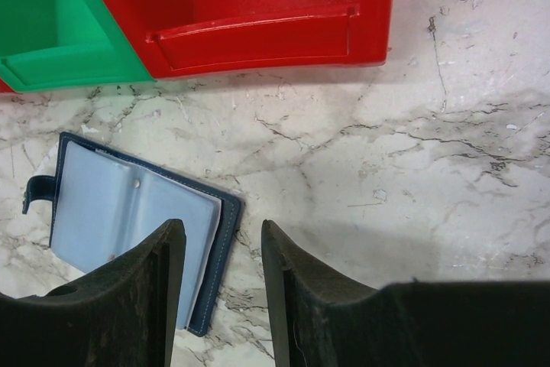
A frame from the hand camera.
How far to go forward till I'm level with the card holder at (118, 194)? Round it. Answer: 6 cm.
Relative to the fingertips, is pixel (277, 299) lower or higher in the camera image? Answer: Lower.
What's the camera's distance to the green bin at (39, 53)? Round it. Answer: 20 cm.
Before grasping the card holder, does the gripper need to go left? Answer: Yes.
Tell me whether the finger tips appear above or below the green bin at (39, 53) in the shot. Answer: Below.
